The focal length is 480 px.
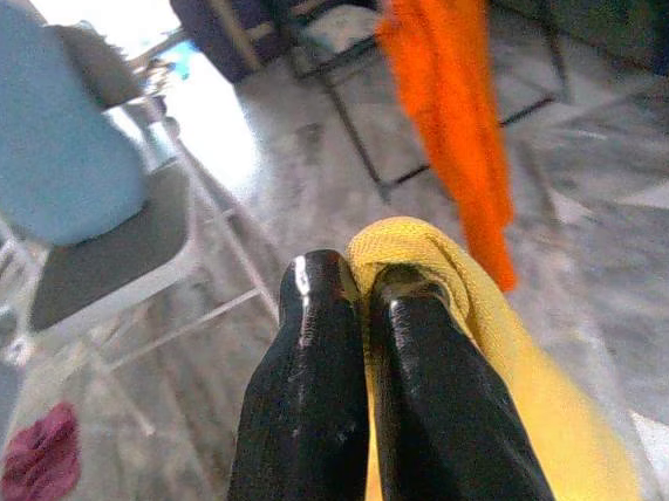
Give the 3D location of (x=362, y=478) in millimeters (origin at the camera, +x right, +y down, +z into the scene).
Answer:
(4, 29, 61)

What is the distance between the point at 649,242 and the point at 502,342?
0.980 m

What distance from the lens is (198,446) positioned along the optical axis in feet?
3.155

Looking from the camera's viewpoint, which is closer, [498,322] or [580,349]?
[498,322]

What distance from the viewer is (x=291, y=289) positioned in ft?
0.265

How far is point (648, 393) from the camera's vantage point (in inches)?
30.33

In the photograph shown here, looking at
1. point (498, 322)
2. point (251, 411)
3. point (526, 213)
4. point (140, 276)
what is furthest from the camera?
point (526, 213)

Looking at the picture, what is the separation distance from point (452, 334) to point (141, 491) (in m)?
1.083

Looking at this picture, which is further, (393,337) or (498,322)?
(498,322)

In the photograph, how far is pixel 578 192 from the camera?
101.0 cm

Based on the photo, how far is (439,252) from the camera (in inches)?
3.63

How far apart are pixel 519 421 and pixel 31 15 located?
41.14 inches

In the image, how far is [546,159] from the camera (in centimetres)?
109.3

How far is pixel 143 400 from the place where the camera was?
3.545 feet

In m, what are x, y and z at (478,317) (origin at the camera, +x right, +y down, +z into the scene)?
(0.028, 0.013, 0.093)

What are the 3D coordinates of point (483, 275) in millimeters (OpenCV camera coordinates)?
(30, 5, 95)

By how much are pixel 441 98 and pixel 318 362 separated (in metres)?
0.599

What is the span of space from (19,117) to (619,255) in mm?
1132

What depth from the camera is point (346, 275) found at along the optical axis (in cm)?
8.2

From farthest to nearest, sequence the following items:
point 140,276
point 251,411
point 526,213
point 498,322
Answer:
1. point 526,213
2. point 140,276
3. point 498,322
4. point 251,411

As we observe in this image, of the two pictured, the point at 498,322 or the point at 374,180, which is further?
the point at 374,180

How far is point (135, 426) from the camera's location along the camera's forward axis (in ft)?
3.428

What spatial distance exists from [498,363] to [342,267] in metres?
0.039
